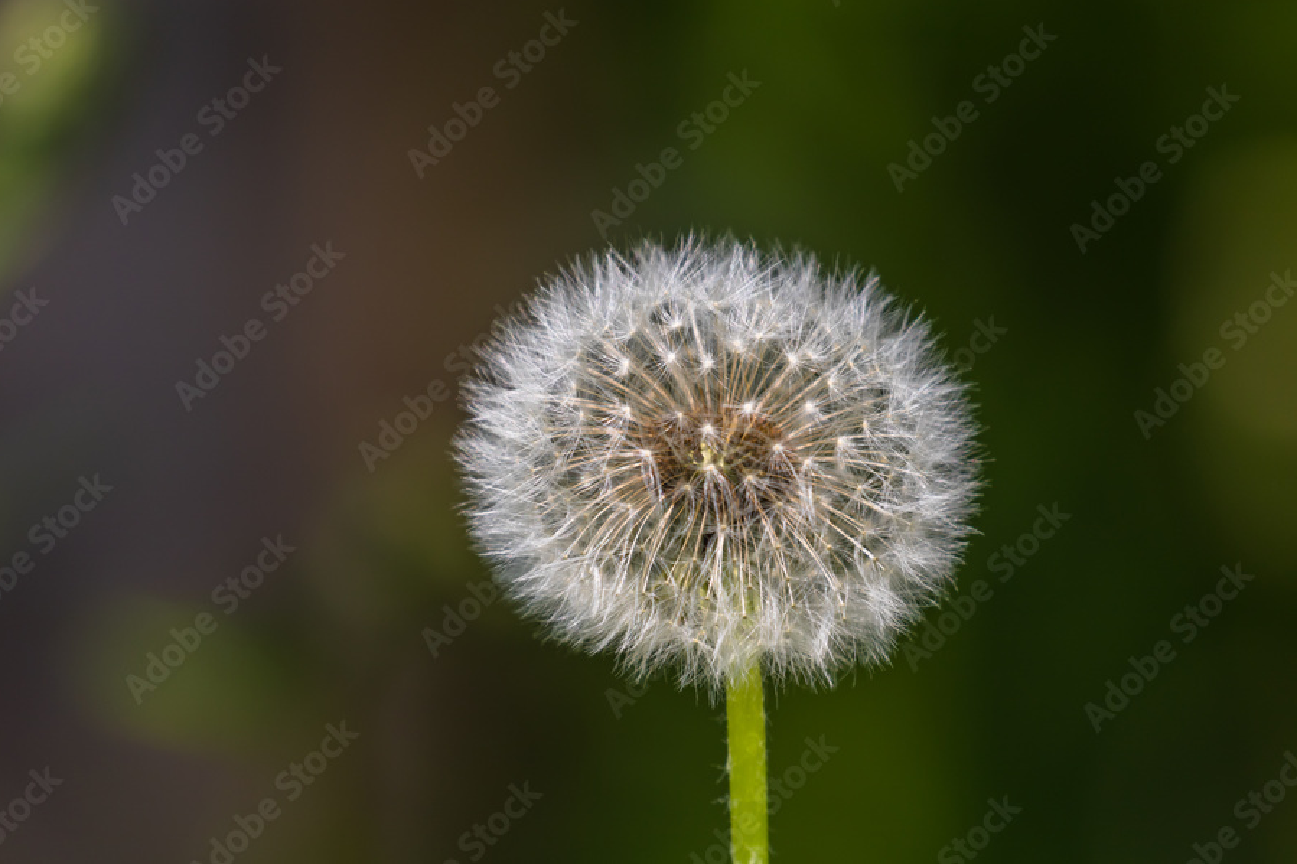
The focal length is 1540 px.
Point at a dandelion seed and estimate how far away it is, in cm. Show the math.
Position in the image: (720, 463)
Endpoints: (469, 420), (971, 507)
Apparent size = sqrt((971 - 469)^2 + (507 - 420)^2) = 509 px
Actual size: about 4.5 cm
Depth = focal length * actual size / apparent size = 1540 * 4.5 / 509 = 13.6 cm
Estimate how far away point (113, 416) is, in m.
0.16
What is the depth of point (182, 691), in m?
0.16
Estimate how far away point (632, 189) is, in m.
0.18
